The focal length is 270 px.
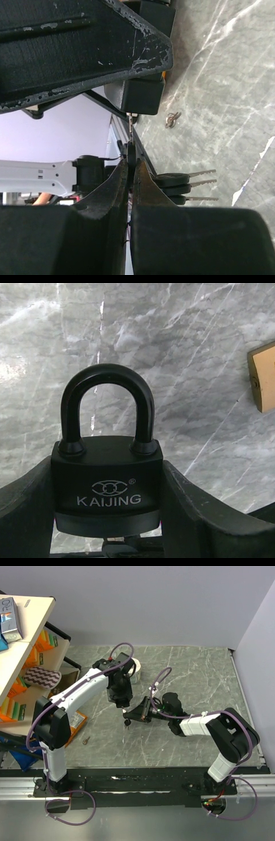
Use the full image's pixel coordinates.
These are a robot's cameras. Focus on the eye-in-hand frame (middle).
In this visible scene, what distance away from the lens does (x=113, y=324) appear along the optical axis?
0.233 metres

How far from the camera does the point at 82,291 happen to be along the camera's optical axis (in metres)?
0.217

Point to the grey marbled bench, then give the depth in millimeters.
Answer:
(5, 346), 224 millimeters

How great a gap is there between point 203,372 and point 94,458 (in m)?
0.179

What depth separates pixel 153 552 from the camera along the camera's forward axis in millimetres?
172

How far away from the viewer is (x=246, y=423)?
0.312 meters

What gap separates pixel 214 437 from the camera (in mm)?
313

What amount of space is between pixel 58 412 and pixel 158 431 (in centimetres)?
10.6

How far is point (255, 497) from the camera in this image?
377 mm

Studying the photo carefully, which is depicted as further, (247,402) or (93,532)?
(247,402)

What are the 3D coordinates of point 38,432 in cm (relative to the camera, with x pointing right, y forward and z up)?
(-9.9, 26.7, -1.3)

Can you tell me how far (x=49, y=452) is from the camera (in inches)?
11.04

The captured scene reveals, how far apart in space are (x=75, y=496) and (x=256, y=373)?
0.215 m

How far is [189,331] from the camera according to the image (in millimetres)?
250

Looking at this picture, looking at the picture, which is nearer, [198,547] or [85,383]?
[198,547]

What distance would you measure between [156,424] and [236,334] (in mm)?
114

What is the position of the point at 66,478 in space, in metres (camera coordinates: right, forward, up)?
(-0.033, 0.125, -0.027)
